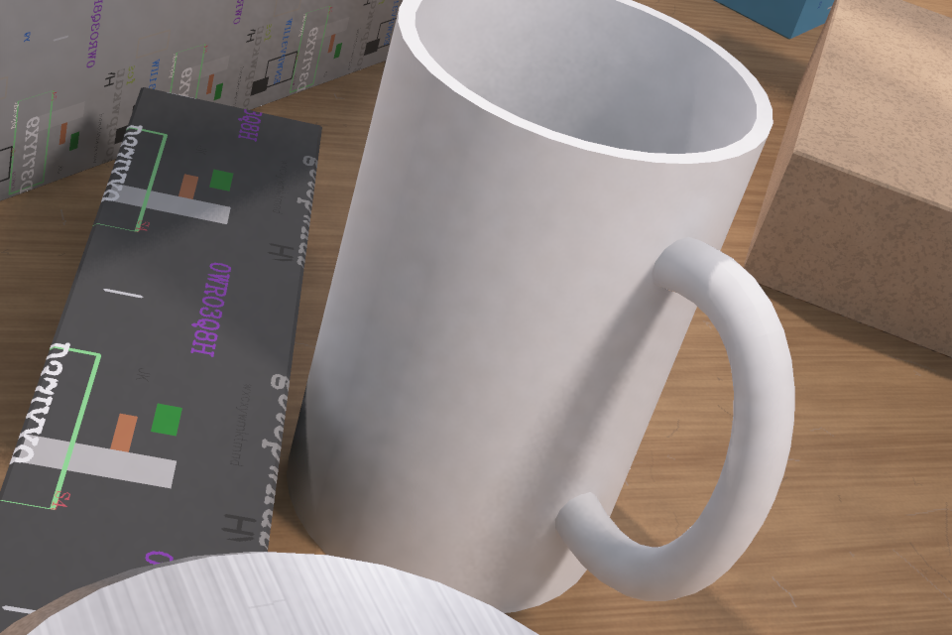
Point 658,422 and the mug located at 538,303: which of them is farther from the lens?

point 658,422

Point 855,248 and point 86,343: which of them is farther from the lens?

point 855,248

Point 19,51 and point 592,506: which of them is farther from the lens?

point 19,51

Point 263,72 and point 911,544: which of them is farther from the lens?

point 263,72

Estimate the real-world distance between point 19,51 and the mug located at 538,303.

6.4 inches

In three-dimensional space, how far apart are point 86,343 and point 592,506?

4.0 inches

